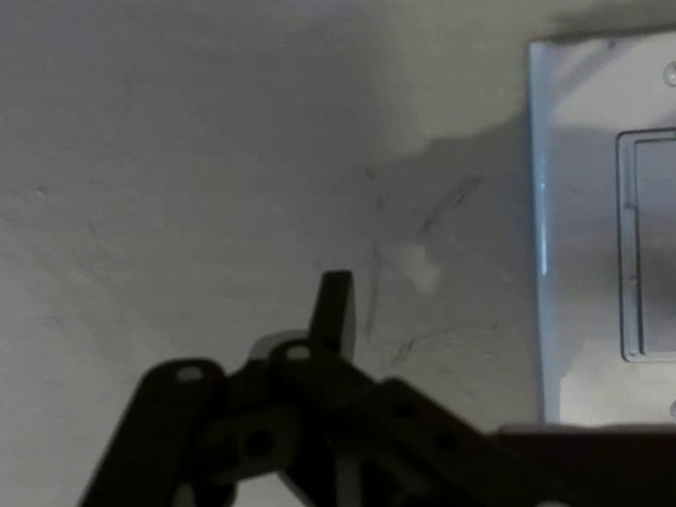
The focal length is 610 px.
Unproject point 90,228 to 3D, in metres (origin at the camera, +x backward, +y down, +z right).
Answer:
(-0.213, -0.008, -0.081)

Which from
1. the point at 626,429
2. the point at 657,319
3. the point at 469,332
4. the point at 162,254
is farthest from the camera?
the point at 162,254

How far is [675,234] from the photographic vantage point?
16.2 centimetres

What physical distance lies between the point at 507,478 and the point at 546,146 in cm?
11.9

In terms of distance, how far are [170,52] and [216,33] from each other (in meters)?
0.016

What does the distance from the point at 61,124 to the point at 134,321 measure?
0.068 metres

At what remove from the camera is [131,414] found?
103mm

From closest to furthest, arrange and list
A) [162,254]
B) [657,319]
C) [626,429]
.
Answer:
[626,429]
[657,319]
[162,254]

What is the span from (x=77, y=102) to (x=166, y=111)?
0.031m

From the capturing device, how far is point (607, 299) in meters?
0.168

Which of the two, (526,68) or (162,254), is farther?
(162,254)

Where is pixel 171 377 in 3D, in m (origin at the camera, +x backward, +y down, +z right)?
(-0.110, 0.021, -0.028)

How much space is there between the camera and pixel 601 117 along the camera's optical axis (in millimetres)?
166

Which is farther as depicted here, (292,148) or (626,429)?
(292,148)

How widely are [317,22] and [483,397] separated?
0.412 ft

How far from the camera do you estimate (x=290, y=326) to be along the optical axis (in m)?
0.200

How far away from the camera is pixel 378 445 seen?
8.7 centimetres

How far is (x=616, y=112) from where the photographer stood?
0.541ft

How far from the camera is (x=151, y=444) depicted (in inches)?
3.78

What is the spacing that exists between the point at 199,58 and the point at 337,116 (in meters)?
0.047

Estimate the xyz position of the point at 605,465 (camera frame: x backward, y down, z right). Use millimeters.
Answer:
(-87, 31, 39)

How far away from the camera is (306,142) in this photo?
7.58 inches

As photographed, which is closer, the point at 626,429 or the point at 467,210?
the point at 626,429
